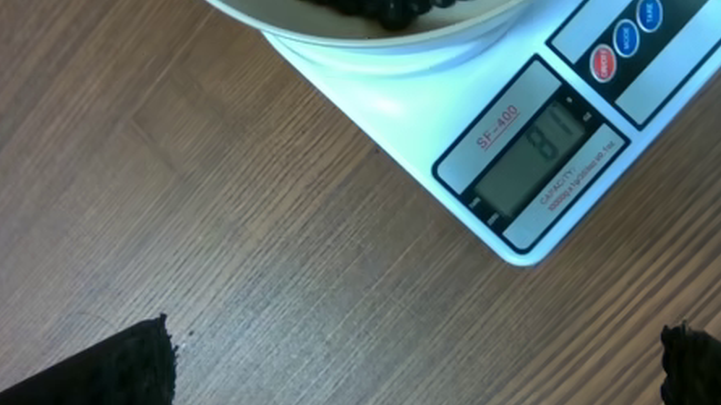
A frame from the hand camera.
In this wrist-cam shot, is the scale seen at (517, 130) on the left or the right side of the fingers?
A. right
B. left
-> A
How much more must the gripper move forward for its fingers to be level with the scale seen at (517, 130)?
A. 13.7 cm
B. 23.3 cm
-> A
